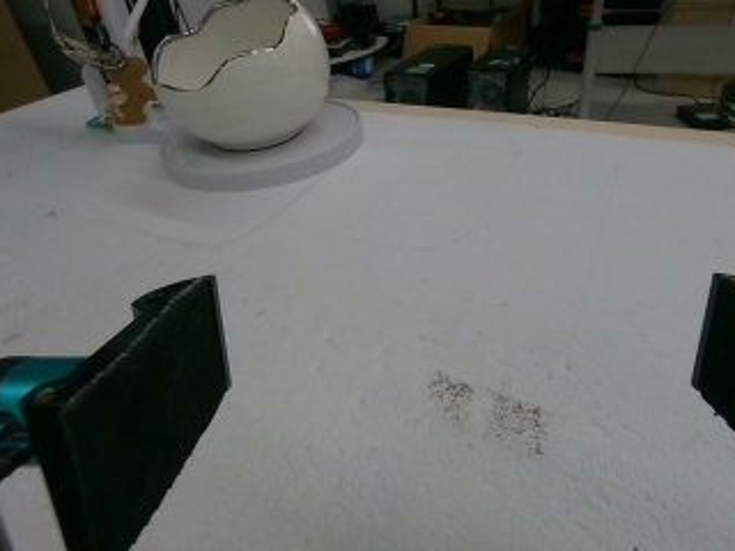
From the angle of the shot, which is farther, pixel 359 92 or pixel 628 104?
pixel 359 92

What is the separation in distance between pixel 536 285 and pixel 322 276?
0.375 ft

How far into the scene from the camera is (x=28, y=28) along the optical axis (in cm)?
173.6

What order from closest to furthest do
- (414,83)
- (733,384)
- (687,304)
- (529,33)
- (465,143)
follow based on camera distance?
1. (733,384)
2. (687,304)
3. (465,143)
4. (414,83)
5. (529,33)

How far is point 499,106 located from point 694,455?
5.442ft

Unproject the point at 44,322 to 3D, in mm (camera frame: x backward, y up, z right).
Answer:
(-275, -25, -169)

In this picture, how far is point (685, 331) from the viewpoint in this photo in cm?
21.3

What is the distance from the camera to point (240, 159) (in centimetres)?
38.9

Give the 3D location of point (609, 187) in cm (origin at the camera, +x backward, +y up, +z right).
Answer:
(-32.0, 5.9, 16.1)

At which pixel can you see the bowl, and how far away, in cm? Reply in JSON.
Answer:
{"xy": [240, 72], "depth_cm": 33.9}

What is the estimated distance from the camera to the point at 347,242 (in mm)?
303

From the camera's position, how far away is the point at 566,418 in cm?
18.6

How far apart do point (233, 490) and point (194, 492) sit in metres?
0.01

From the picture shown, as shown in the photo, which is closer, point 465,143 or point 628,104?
point 465,143

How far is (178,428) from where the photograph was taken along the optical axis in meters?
0.08

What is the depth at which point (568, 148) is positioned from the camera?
37.2 cm

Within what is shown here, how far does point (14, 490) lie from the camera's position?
0.20m

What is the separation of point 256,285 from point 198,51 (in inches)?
10.13
